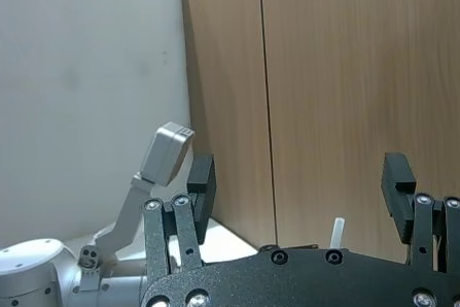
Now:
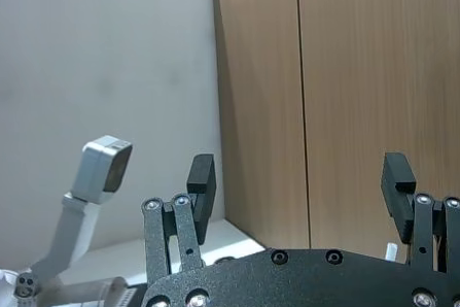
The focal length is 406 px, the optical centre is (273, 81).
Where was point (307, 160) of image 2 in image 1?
[271, 146]
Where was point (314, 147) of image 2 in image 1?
[278, 134]
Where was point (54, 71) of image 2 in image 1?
[17, 62]
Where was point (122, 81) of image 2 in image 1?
[89, 72]
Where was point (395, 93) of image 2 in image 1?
[350, 77]
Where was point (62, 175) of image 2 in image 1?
[27, 167]
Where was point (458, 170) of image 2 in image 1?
[407, 150]
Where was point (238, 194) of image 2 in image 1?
hidden
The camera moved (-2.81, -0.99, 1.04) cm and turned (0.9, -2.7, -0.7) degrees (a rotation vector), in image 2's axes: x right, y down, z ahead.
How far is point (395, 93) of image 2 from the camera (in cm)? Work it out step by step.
In image 1: (350, 77)
Lens distortion: small
Corrected for the turn = (350, 77) rotated by (-0.9, 2.7, 0.7) degrees = (370, 84)
Disparity in x = 370 - 395 = -25 px
Pixels from centre = 370 - 273 = 97 px
Depth = (focal length * move right - pixels from centre * move ahead) / disparity = (406 * (-2.81) - 97 * 1.04) / (-25) = (-1140.86 - 100.88) / (-25) = -1241.74 / (-25) = 49.7 cm
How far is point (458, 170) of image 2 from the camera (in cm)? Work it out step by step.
In image 1: (407, 150)
Lens distortion: small
Corrected for the turn = (407, 150) rotated by (-0.9, 2.7, 0.7) degrees = (428, 160)
Disparity in x = 428 - 458 = -30 px
Pixels from centre = 428 - 273 = 155 px
Depth = (focal length * move right - pixels from centre * move ahead) / disparity = (406 * (-2.81) - 155 * 1.04) / (-30) = (-1140.86 - 161.2) / (-30) = -1302.06 / (-30) = 43.4 cm
